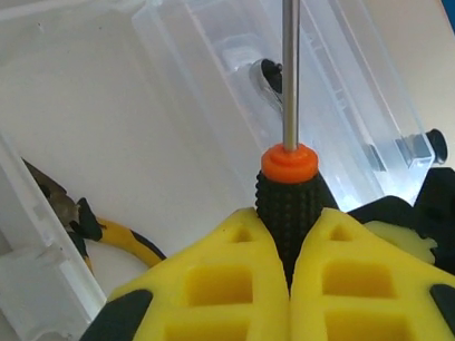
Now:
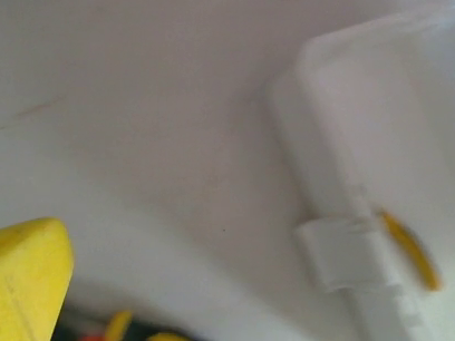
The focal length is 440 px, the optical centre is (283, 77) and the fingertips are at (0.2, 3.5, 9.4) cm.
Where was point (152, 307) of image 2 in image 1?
out of view
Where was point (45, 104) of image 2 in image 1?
out of view
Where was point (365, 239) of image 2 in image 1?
[57, 270]
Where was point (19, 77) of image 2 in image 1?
out of view
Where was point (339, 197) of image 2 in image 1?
[25, 222]
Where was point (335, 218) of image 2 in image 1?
[24, 251]
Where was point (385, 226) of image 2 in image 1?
[101, 241]
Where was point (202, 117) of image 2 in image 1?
out of view
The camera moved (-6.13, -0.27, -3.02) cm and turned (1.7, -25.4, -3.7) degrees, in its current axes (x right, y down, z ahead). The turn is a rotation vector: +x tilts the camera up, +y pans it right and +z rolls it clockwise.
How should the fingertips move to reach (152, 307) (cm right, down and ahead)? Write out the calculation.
Match in image 1: out of view, so can't triangulate
Estimated depth ≈ 25.2 cm
Right of the camera ≈ -7.6 cm
Down from the camera ≈ 13.3 cm
Offset = (right, down, depth) - fingertips = (-7.6, 13.3, 25.2) - (0.2, 3.5, 9.4) = (-7.8, 9.8, 15.8) cm
Is that point where the fingertips would close? no
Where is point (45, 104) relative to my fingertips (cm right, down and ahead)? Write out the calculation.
Match in image 1: out of view, so can't triangulate
Estimated depth ≈ 25.7 cm
Right of the camera ≈ -14.1 cm
Down from the camera ≈ 1.6 cm
Offset = (right, down, depth) - fingertips = (-14.1, 1.6, 25.7) - (0.2, 3.5, 9.4) = (-14.3, -1.9, 16.3) cm
Is that point where the fingertips would close? no
